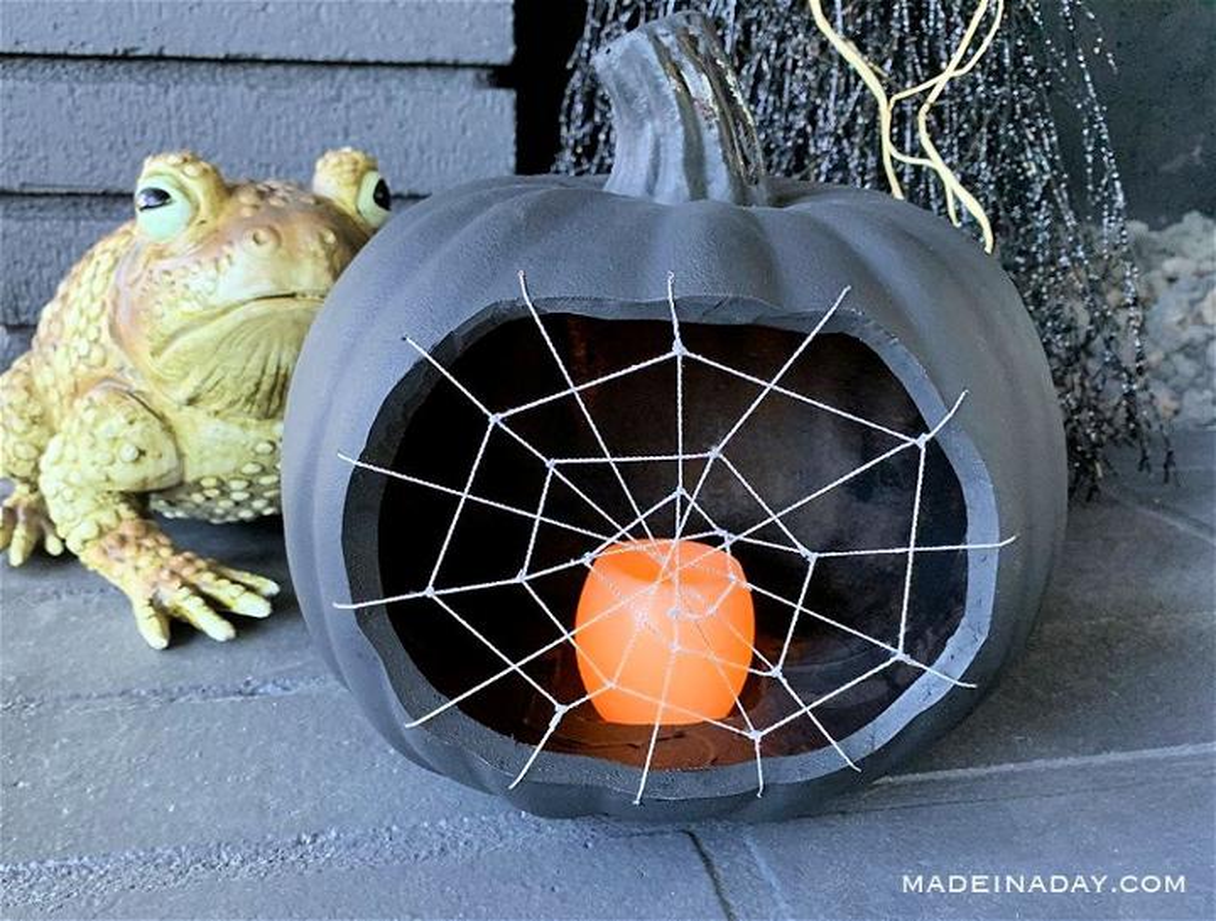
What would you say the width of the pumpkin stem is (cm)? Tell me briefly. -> Close to 4.2 cm.
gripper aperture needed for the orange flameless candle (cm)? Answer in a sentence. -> I'd put it at 5.7 cm.
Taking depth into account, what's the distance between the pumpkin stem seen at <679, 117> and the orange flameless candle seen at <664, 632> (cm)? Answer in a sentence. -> The distance is about 16.1 cm.
